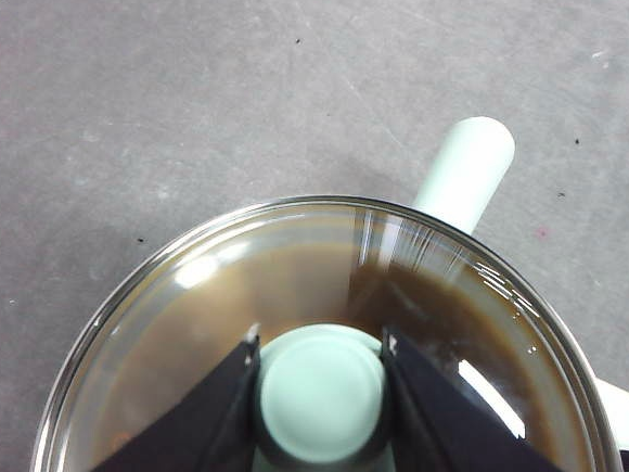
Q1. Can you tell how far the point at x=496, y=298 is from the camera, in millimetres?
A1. around 158 millimetres

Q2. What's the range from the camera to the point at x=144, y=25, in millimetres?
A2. around 450 millimetres

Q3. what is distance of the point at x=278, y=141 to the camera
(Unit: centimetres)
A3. around 37.9 centimetres

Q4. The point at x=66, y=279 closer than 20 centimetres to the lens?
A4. no

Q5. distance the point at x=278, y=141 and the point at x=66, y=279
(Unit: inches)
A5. around 6.9 inches

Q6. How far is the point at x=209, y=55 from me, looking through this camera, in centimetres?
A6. around 42.9 centimetres

